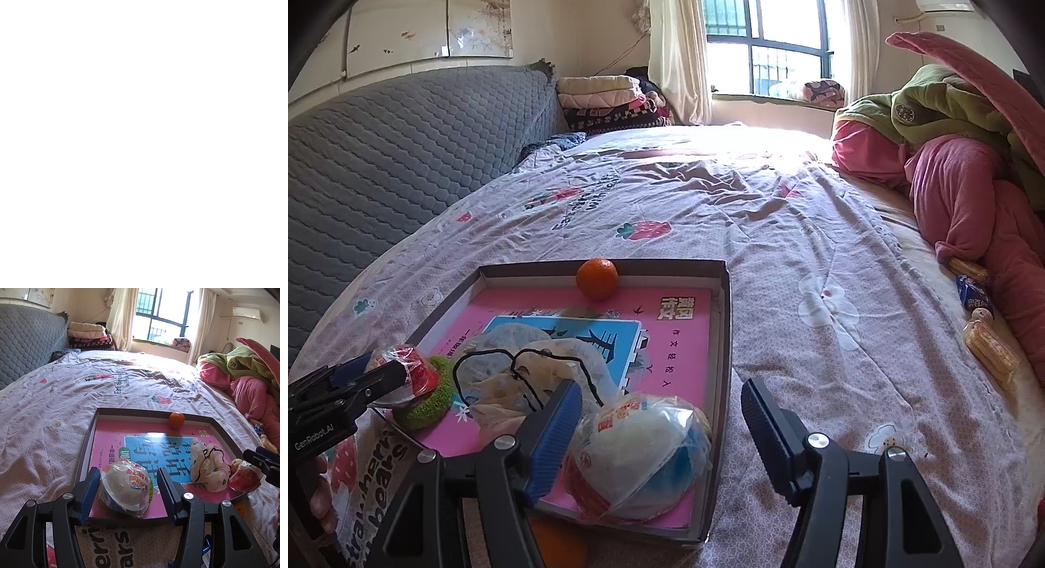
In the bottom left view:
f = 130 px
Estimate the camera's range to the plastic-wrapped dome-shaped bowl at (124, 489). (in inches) 3.8
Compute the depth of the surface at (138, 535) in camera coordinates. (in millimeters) 116
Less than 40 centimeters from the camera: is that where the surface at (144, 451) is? yes
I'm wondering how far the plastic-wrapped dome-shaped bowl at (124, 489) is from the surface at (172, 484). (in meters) 0.038
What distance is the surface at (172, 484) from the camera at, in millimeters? 90
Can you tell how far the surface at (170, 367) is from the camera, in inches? 34.8
